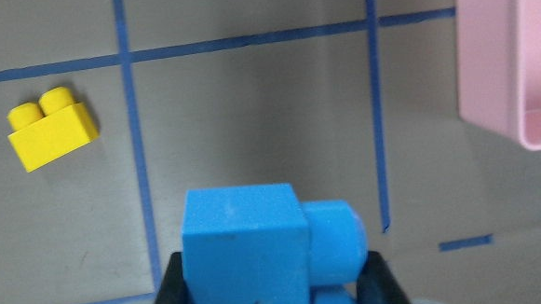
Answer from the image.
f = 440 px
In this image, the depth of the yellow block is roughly 0.392m.
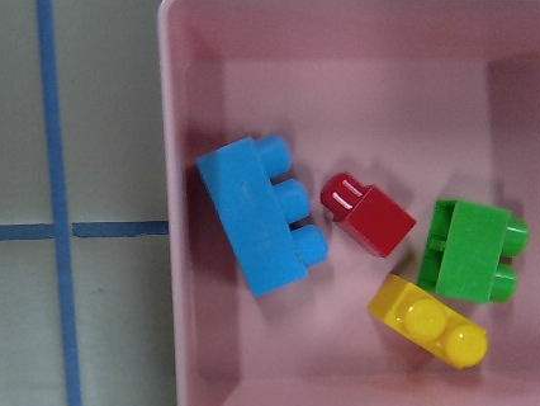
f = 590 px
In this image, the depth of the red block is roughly 0.365m.
